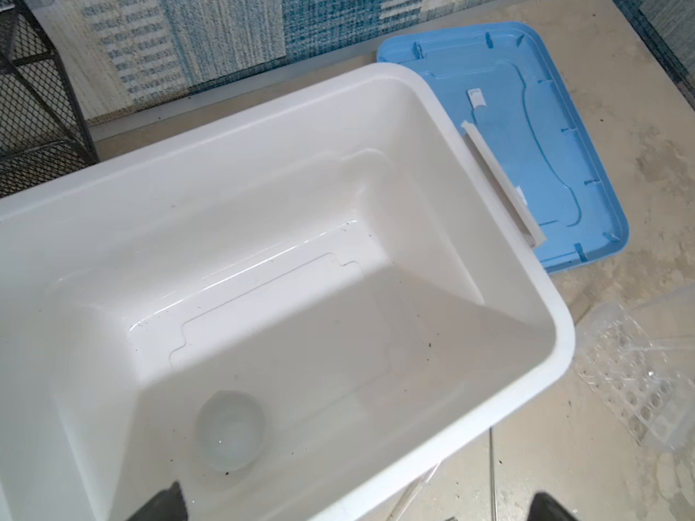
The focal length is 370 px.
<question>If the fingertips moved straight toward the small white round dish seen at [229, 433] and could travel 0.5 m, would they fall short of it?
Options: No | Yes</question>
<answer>No</answer>
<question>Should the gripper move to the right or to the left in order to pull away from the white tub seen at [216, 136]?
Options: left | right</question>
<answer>right</answer>
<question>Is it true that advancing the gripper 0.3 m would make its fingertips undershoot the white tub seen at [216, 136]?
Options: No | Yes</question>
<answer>No</answer>
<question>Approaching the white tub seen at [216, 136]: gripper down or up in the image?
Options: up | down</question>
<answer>up</answer>
